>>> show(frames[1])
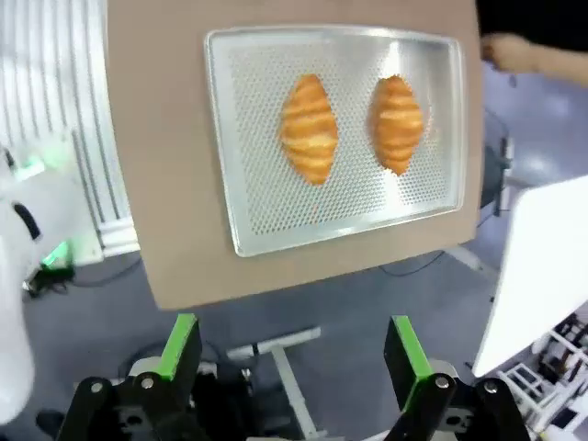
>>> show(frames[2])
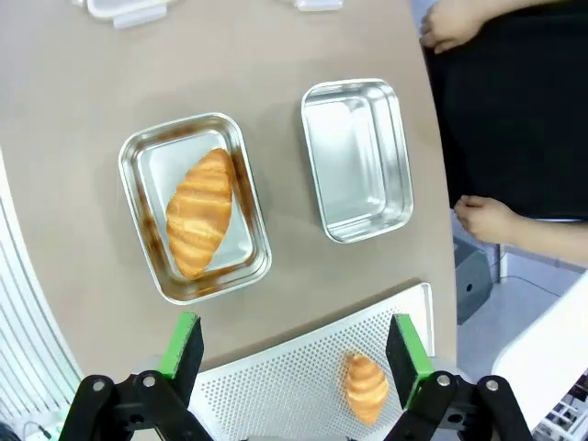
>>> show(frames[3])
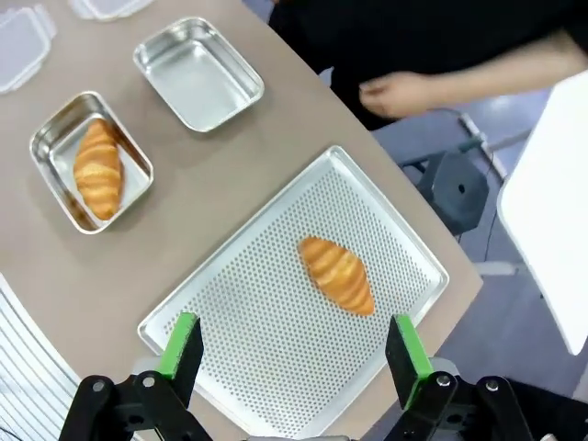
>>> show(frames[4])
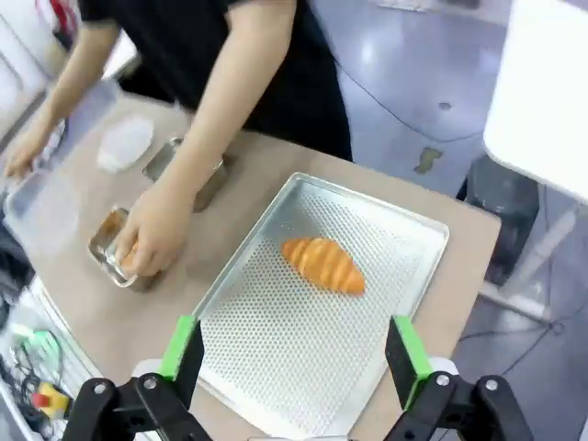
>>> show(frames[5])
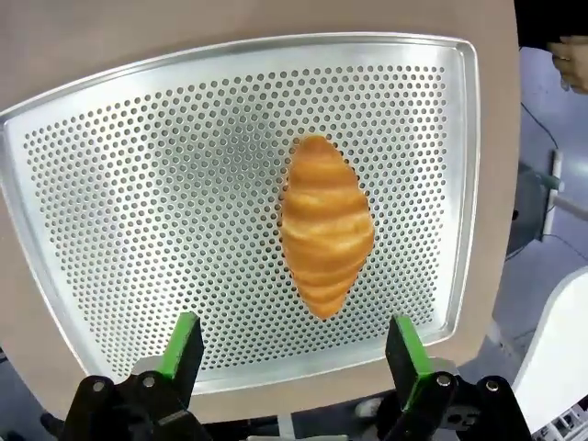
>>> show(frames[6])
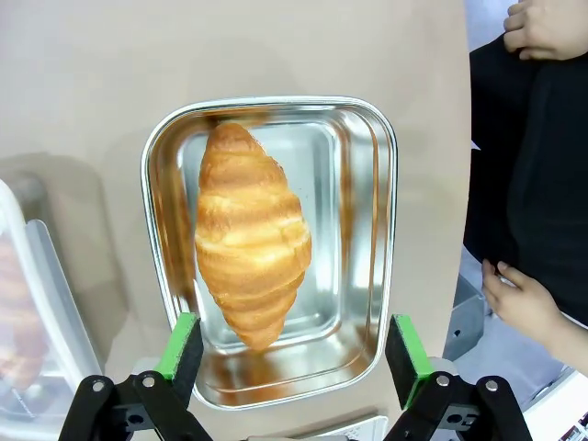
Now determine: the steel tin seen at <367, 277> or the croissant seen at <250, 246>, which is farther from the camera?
the steel tin

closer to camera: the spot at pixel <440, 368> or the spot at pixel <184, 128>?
the spot at pixel <440, 368>

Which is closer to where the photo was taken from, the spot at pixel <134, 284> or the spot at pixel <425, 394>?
the spot at pixel <425, 394>

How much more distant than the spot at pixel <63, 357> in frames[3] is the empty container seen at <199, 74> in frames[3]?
99 millimeters

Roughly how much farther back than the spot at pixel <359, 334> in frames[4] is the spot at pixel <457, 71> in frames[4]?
1526 millimeters

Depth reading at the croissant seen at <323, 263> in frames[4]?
483 millimeters

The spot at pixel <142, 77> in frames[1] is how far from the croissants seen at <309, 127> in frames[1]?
219 millimeters

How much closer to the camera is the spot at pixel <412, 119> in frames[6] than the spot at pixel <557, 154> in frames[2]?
174 millimeters

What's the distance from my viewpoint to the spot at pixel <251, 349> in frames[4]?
485 millimeters

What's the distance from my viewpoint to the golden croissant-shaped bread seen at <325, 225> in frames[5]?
220 millimeters

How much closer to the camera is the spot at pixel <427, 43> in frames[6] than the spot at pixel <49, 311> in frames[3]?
169 millimeters

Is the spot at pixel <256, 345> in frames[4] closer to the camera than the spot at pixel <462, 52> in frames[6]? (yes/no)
no

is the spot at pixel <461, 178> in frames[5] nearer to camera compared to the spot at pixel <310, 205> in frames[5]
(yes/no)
no

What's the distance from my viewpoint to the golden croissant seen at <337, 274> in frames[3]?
443 millimeters

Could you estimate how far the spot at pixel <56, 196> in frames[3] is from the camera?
348 millimeters

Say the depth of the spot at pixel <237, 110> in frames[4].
458 millimeters

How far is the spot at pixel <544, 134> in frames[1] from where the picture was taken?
1823 millimeters

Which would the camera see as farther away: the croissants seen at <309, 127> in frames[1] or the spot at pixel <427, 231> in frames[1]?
the spot at pixel <427, 231> in frames[1]

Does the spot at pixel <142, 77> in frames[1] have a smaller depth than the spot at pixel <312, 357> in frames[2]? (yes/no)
yes

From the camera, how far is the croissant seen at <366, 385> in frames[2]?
455 millimeters

